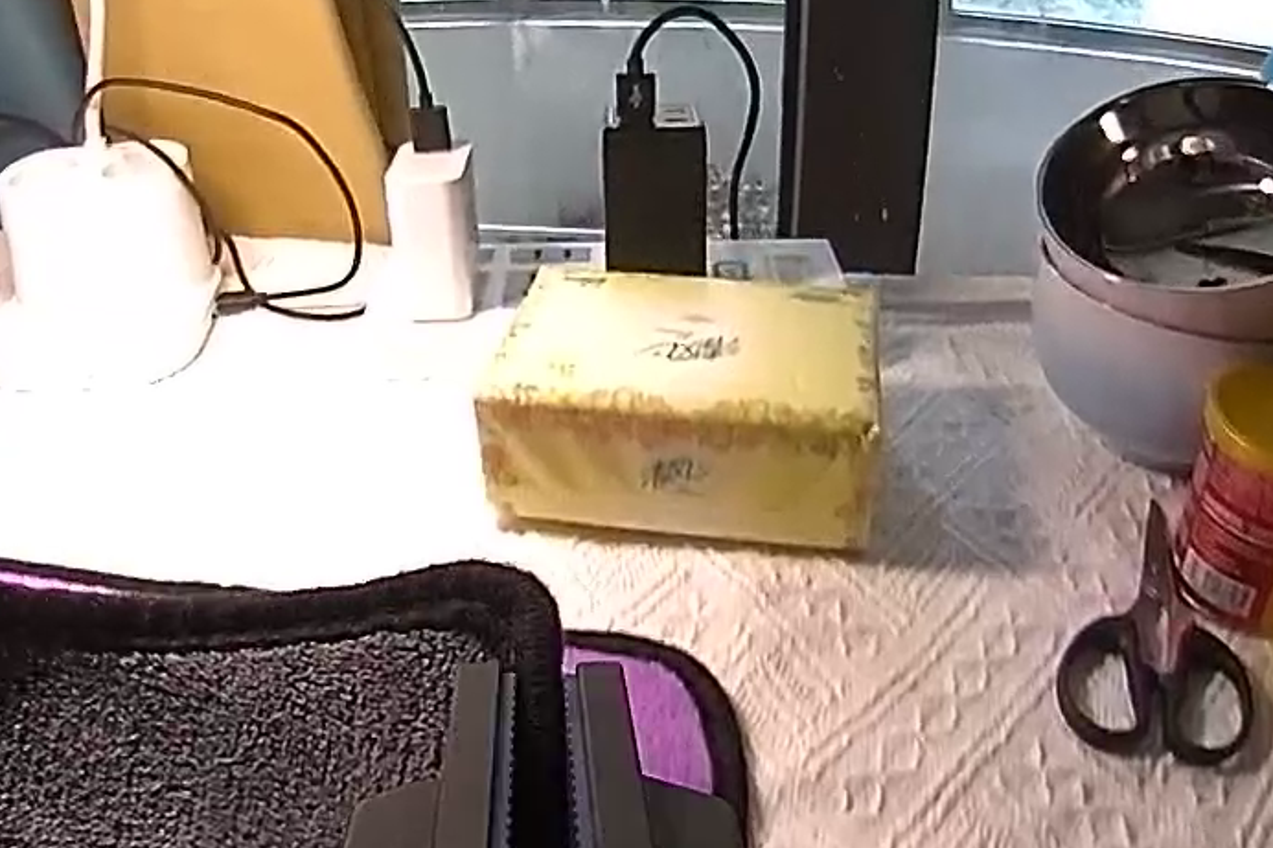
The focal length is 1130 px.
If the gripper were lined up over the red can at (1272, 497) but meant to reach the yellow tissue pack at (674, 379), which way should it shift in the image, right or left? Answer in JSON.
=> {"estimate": "left"}
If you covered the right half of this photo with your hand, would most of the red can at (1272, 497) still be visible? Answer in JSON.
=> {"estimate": "no"}
